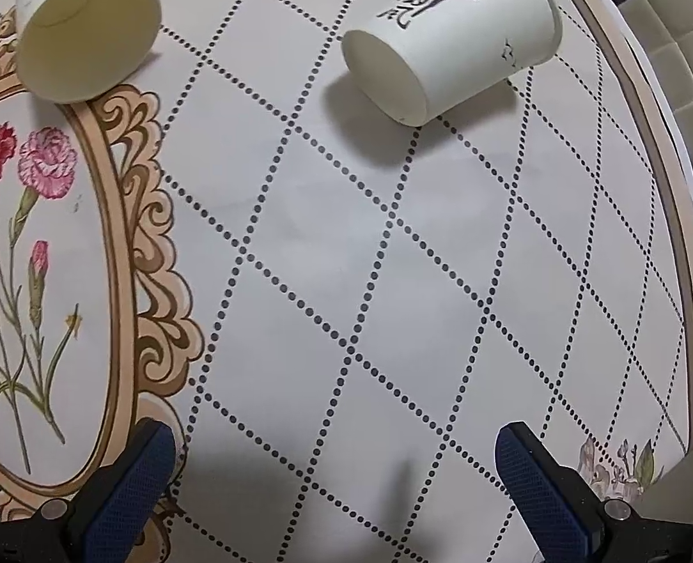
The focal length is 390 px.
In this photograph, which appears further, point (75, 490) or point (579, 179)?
point (579, 179)

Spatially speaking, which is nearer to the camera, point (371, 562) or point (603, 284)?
point (371, 562)

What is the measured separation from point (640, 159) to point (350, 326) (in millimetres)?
232

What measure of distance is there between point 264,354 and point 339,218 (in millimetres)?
68

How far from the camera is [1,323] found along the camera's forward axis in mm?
144

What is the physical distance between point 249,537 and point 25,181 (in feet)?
0.704

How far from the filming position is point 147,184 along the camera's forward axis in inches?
6.35

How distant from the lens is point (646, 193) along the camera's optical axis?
0.206m

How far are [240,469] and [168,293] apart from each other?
85 millimetres

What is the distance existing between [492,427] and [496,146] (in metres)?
0.143

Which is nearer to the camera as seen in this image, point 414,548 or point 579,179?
point 414,548

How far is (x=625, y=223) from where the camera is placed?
0.200m

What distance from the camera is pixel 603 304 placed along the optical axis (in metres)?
0.192

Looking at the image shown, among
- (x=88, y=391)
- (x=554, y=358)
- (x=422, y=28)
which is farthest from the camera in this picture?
(x=554, y=358)

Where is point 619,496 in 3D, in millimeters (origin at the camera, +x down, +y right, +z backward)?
(137, 185, -186)

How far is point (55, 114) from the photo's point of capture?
0.155m

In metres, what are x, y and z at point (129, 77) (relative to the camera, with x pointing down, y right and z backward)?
(-0.110, -0.111, -0.163)

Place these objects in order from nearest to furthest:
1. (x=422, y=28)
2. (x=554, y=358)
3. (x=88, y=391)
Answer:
1. (x=422, y=28)
2. (x=88, y=391)
3. (x=554, y=358)

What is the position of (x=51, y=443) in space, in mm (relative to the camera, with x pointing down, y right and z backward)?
(78, -147, -143)

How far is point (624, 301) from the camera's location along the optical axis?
195mm

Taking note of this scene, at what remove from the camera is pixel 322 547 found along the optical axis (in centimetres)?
15.9

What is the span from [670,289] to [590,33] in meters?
0.197

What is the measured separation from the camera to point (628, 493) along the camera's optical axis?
18.8 centimetres
